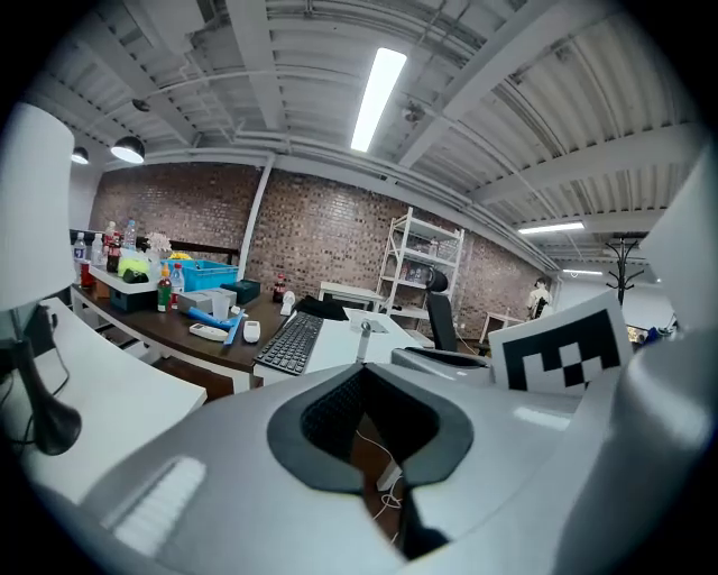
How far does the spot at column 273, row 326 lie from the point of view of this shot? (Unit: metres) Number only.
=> 0.61
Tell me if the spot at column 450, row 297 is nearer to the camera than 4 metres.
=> yes
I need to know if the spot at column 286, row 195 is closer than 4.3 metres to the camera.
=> yes
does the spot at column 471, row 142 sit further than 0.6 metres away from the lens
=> yes
